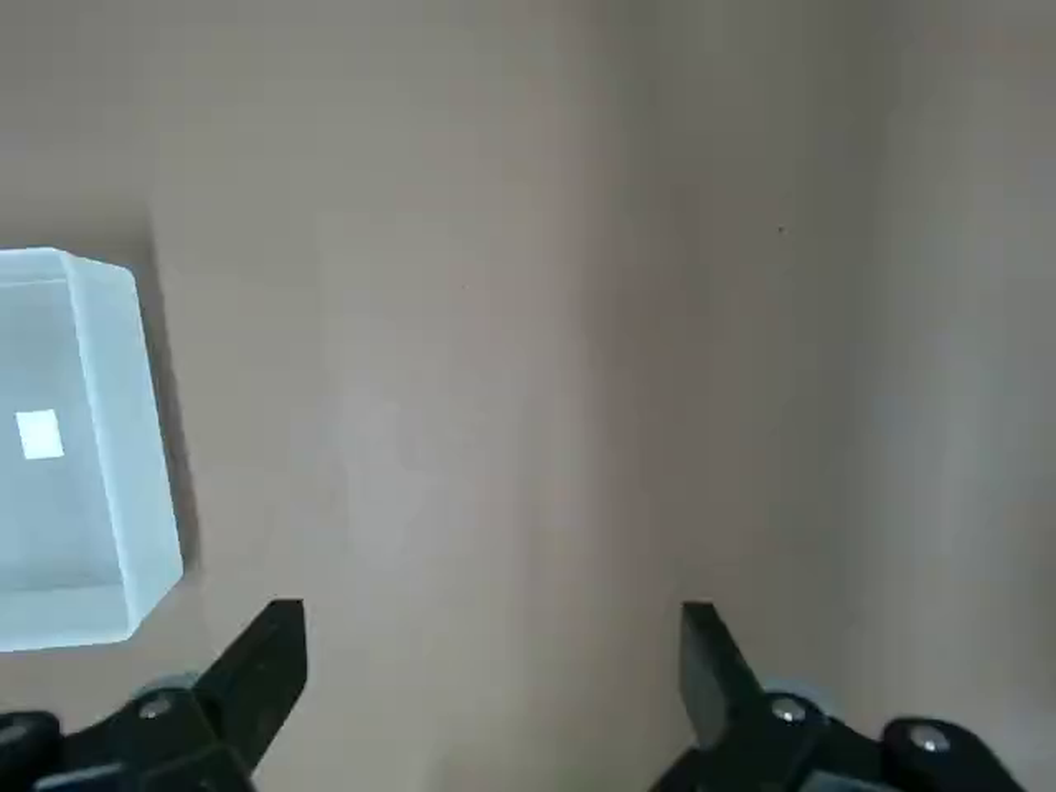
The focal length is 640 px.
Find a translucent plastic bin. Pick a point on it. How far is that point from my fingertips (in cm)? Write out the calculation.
Where the fingertips would meet: at (497, 612), depth ≈ 15.6 cm
Translucent plastic bin: at (89, 543), depth ≈ 61.5 cm
Ahead = object depth − fingertip depth = 61.5 − 15.6 = 45.9 cm
Right of the fingertips ≈ -42.0 cm
Down from the fingertips ≈ 8.4 cm
Total distance = √(ahead² + right² + down²) = √(45.9² + (-42.0)² + 8.4²) = 62.8 cm
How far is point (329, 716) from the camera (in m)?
0.653
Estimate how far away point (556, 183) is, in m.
0.582
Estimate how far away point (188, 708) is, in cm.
9.8
